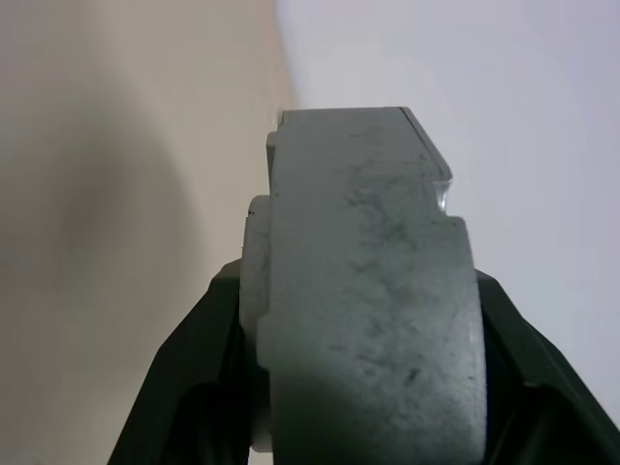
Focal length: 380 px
For this image, determine the depth of the lid at pixel <368, 292>. I need it in centimetres.
5.8
Guess how far the surface at <344, 227> is from the lens. I need it in centimetres.
6.1
How far into the scene is the surface at <357, 200>, counting from the camera, in centimetres?
6.4
what's the real distance the lid at pixel <368, 292> to the surface at <344, 227>
I need it in centimetres.
1.1
How far does the surface at <280, 151> lie from the point of view of this shot, in centimetres?
7.5
how far between the surface at <526, 333> and the surface at <280, 151>
I need it in centimetres.
5.5
distance from the surface at <357, 200> to the surface at <447, 248>, in centimetres?
1.6
What's the range from the camera to the surface at <262, 250>, in centimetres?
6.7
